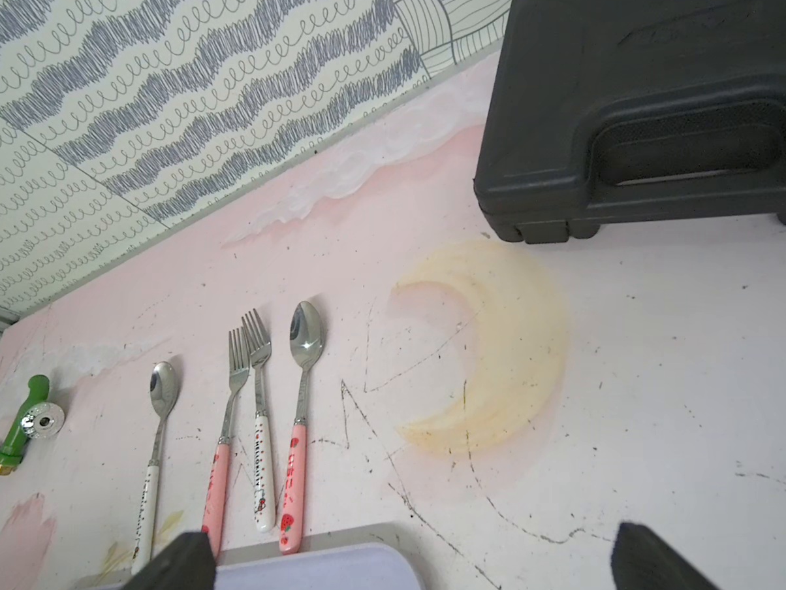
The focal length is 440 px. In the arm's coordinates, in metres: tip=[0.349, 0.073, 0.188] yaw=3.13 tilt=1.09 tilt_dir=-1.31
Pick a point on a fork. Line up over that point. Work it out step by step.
Fork: pixel (258, 338)
Going straight down, the gripper lands at: (562, 581)
Gap right in the image ≈ -0.245 m
Gap up in the image ≈ 0.185 m
Image right, in the arm's axes = (cos(yaw), sin(yaw)) = (cos(3.13), sin(3.13)) = (-1.000, 0.012)
Image up, in the arm's axes = (-sin(yaw), cos(yaw)) = (-0.012, -1.000)
Move = gap right × image right + gap up × image up = -0.245 × (-1.000, 0.012) + 0.185 × (-0.012, -1.000) = (0.243, -0.188) m
Target = tip + move = (0.349, 0.073) + (0.243, -0.188) = (0.592, -0.115) m
Distance to move = √(0.243² + (-0.188)²) = 0.307 m
Lined up already (within 0.02 m)? 0.307 ≥ 0.02, so no
